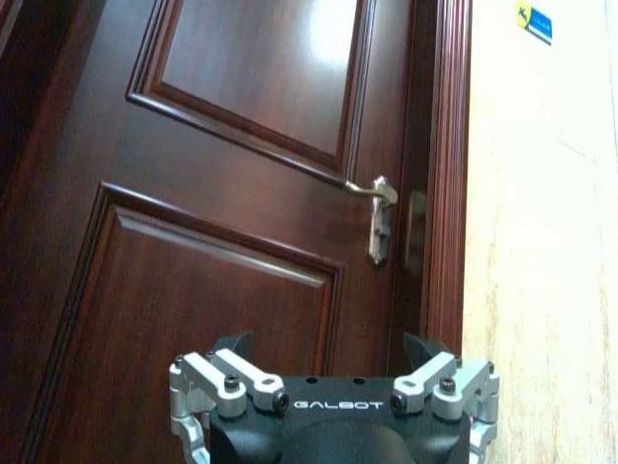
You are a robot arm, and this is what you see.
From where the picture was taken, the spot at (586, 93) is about 33.8 inches away.
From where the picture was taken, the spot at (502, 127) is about 28.7 inches away.
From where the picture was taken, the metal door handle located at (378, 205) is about 27.5 inches away.
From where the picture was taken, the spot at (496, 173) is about 27.4 inches away.
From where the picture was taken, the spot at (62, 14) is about 21.4 inches away.
